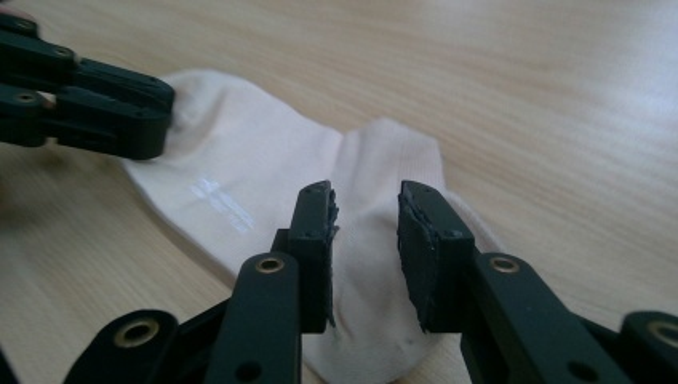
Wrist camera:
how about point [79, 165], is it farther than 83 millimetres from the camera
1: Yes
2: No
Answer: 1
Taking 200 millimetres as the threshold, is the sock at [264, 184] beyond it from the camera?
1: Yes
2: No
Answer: 2
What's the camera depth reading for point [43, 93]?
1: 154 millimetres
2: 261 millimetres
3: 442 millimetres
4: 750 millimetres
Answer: 1
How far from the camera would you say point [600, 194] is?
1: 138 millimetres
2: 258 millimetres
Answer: 1
